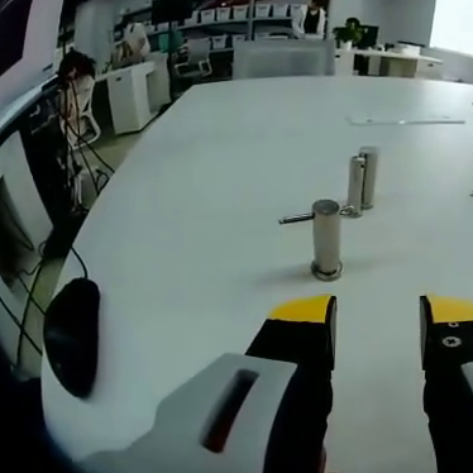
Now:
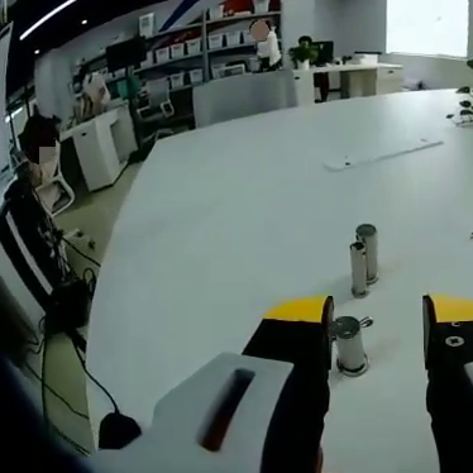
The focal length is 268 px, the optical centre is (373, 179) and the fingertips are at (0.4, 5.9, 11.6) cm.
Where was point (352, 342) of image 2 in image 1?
[329, 225]
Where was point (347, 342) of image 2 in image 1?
[324, 222]
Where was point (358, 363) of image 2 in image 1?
[332, 267]
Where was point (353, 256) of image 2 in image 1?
[352, 166]
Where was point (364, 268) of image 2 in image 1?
[360, 185]
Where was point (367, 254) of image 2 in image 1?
[365, 171]
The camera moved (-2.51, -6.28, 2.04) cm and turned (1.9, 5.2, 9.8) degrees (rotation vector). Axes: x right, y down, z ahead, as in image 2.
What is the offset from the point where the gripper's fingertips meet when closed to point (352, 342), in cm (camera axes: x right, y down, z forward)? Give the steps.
Match in image 1: (329, 225)
Lens distortion: too large to triangulate
Depth ≈ 15.0 cm
Right of the camera ≈ -1.4 cm
Down from the camera ≈ 10.6 cm
From the fingertips = (right, down, depth) - fingertips = (-1.4, 10.6, 15.0) - (0.4, 5.9, 11.6) = (-1.8, 4.7, 3.4) cm
Is that point where the fingertips would close? no
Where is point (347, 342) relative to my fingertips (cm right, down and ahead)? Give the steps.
Match in image 1: (324, 222)
Lens distortion: too large to triangulate
Depth ≈ 14.7 cm
Right of the camera ≈ -1.7 cm
Down from the camera ≈ 10.4 cm
From the fingertips = (right, down, depth) - fingertips = (-1.7, 10.4, 14.7) - (0.4, 5.9, 11.6) = (-2.1, 4.5, 3.1) cm
Is that point where the fingertips would close? no
